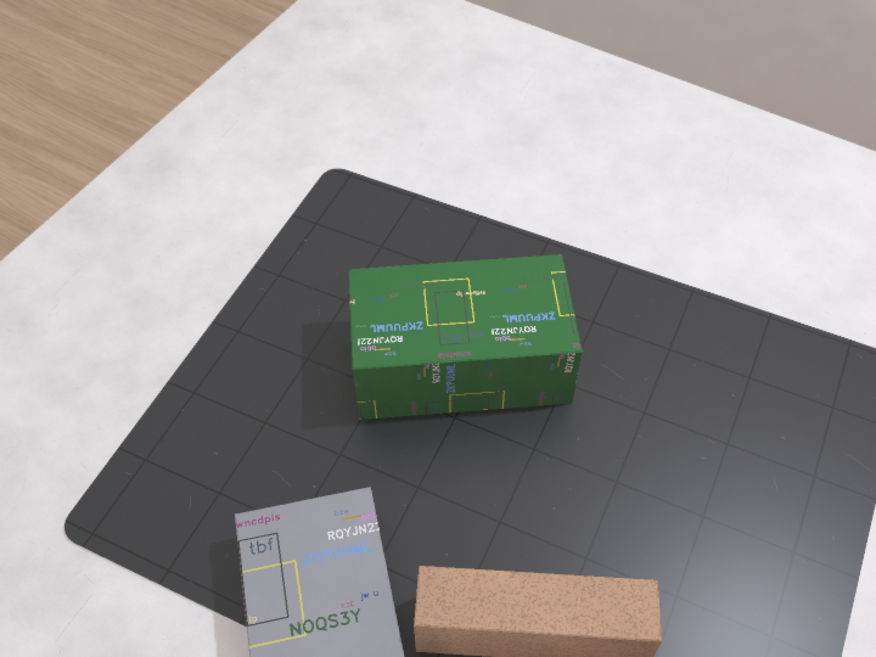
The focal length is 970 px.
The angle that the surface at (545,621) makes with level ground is 0 deg.
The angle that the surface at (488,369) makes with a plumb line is 0 deg.
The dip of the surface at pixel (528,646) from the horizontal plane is 90 deg.
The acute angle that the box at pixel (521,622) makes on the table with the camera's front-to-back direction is 85 deg.
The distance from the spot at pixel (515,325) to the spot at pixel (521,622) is 186 millimeters.
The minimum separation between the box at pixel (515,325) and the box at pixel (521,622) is 124 millimeters.
